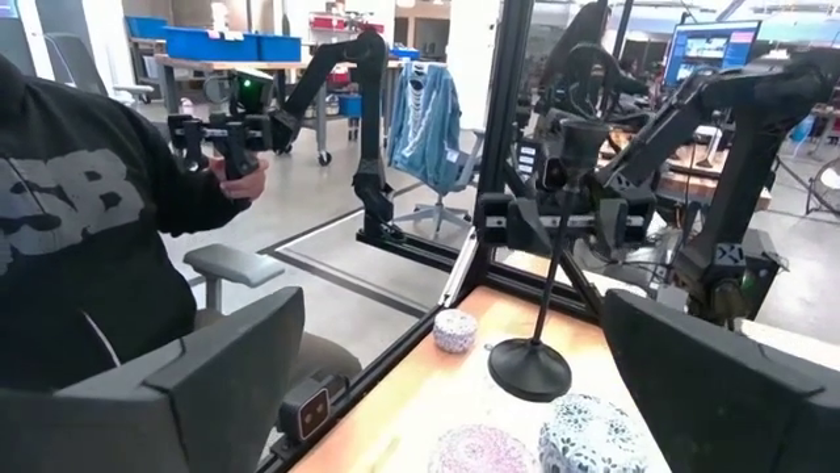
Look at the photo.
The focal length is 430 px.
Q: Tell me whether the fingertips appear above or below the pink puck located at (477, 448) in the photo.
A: The fingertips appear above the pink puck located at (477, 448) in the photo.
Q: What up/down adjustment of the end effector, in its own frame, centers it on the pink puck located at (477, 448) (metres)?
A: It's 0.138 m down in the gripper's frame.
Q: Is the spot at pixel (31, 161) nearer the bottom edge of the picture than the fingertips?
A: No.
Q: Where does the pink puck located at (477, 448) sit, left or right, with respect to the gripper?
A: Confirmed: right.
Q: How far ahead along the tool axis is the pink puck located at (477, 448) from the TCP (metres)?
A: About 0.082 m.
